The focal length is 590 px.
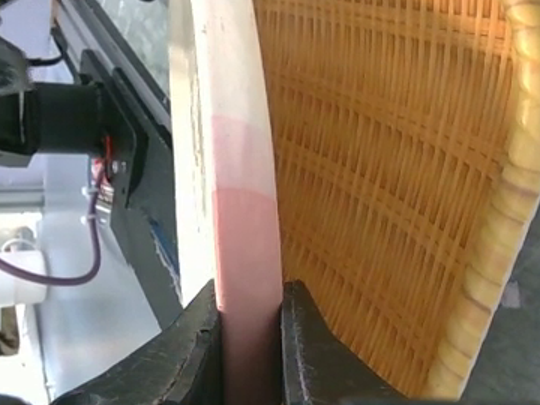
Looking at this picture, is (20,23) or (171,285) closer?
(171,285)

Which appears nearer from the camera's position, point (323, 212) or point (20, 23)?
point (323, 212)

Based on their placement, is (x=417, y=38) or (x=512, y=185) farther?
(x=417, y=38)

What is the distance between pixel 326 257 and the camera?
25.1cm

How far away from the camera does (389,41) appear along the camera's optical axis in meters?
0.207

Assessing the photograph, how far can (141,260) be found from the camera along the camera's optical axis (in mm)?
468

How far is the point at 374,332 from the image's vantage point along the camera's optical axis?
0.218 meters

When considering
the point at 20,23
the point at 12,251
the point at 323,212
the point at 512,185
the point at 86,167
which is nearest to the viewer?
the point at 512,185

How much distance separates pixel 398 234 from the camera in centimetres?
20.8

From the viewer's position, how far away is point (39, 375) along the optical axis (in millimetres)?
933

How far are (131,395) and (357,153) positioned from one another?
0.171m

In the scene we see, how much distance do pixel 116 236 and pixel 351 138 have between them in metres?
0.344

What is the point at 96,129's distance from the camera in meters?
0.518

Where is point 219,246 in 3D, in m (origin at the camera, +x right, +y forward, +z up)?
(-0.010, 0.113, -0.009)

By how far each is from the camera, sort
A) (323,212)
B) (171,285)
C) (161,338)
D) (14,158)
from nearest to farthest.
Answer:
1. (161,338)
2. (323,212)
3. (171,285)
4. (14,158)

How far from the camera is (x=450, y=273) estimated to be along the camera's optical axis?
17.6cm

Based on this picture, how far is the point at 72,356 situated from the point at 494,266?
26.21 inches

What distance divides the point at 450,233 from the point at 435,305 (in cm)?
2.3

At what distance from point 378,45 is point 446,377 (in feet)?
0.385

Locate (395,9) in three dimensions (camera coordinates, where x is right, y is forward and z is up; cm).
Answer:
(4.2, 20.0, 6.5)

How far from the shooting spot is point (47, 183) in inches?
32.66

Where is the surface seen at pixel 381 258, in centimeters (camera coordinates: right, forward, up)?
(4.2, 21.8, -2.1)
